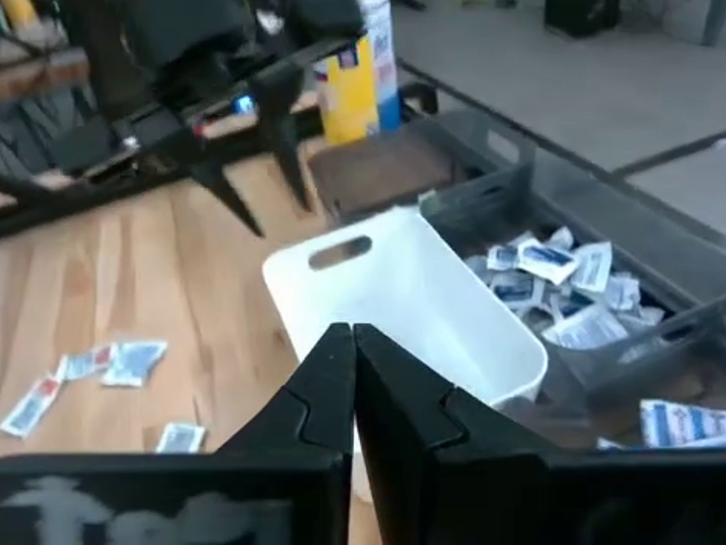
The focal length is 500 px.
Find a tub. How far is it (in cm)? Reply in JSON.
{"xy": [417, 305], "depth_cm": 43.8}
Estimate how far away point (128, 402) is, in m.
0.424
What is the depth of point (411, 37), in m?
3.768
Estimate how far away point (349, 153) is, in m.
0.544
